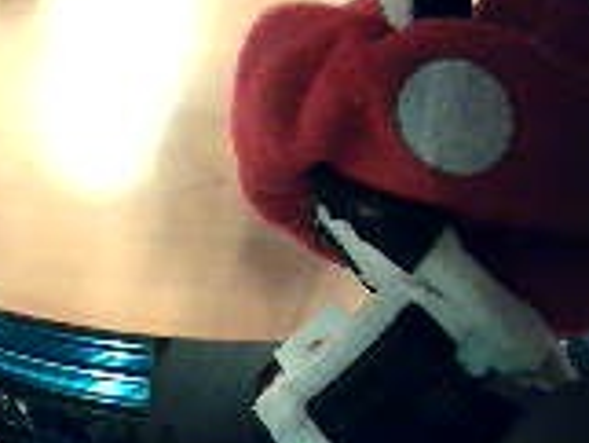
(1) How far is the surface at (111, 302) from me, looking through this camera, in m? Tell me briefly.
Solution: Depth: 0.176 metres.
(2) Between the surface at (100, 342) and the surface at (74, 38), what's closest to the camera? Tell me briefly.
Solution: The surface at (74, 38) is nearer the lens.
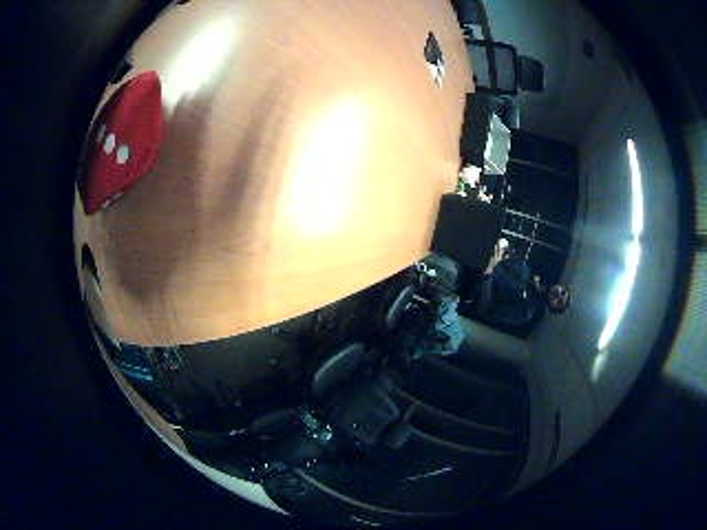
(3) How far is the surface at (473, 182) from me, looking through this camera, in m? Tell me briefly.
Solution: Depth: 0.906 metres.
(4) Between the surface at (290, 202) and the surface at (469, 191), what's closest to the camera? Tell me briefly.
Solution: The surface at (290, 202) is nearer the lens.
